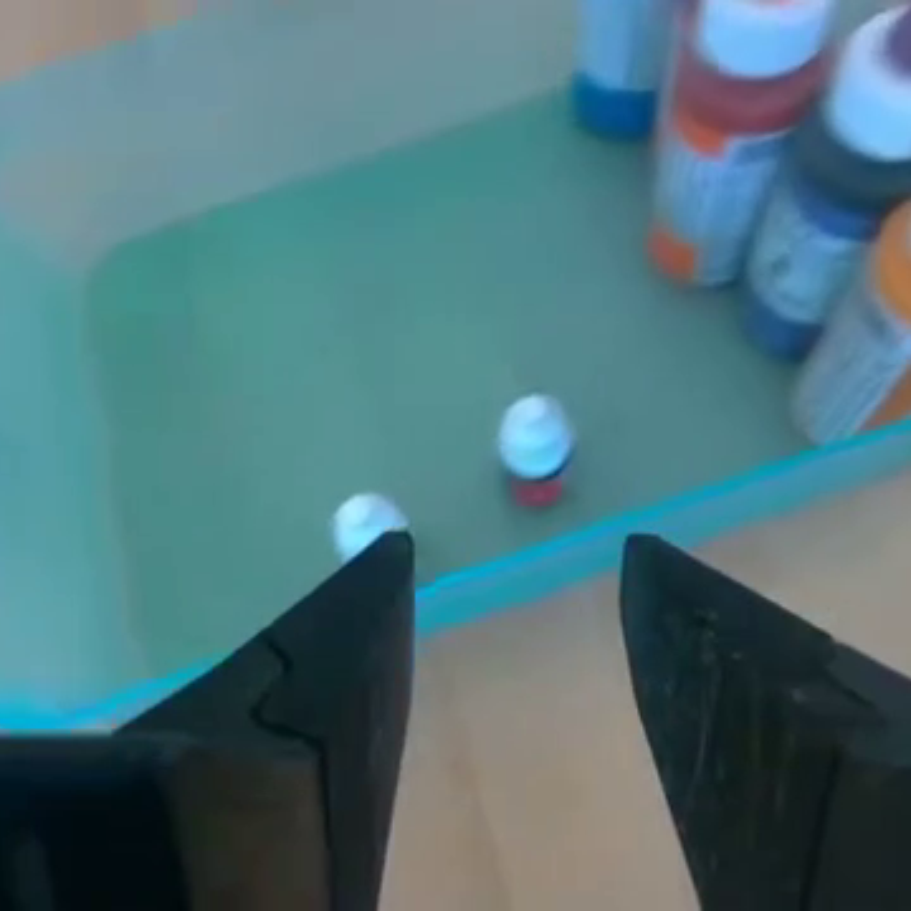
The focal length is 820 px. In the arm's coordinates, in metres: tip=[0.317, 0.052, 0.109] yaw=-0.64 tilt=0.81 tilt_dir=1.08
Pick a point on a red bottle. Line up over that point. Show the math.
Red bottle: at (752, 59)
Where the gripper would land: (541, 715)
Error right in the picture ~ 0.055 m
Error up in the picture ~ 0.123 m
Picture right, in the arm's axes = (cos(yaw), sin(yaw)) = (cos(-0.64), sin(-0.64)) = (0.802, -0.597)
Picture up, in the arm's axes = (-sin(yaw), cos(yaw)) = (0.597, 0.802)
Move = error right * picture right + error up * picture up = 0.055 * (0.802, -0.597) + 0.123 * (0.597, 0.802) = (0.118, 0.066) m
Target = tip + move = (0.317, 0.052) + (0.118, 0.066) = (0.435, 0.118) m
Length of the move = sqrt(0.118**2 + 0.066**2) = 0.135 m
Lined up before moving (within 0.02 m)? 0.135 >= 0.02, so no
